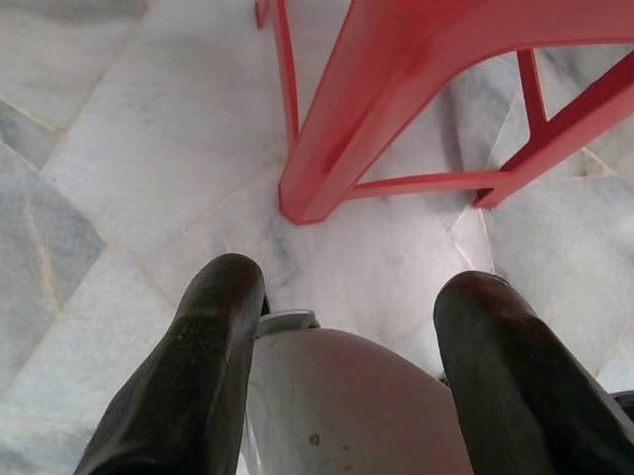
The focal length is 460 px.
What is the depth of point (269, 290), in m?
0.634
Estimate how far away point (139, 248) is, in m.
0.613
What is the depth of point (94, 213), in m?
0.608
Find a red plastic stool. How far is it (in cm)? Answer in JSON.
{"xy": [398, 51], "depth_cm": 25.9}
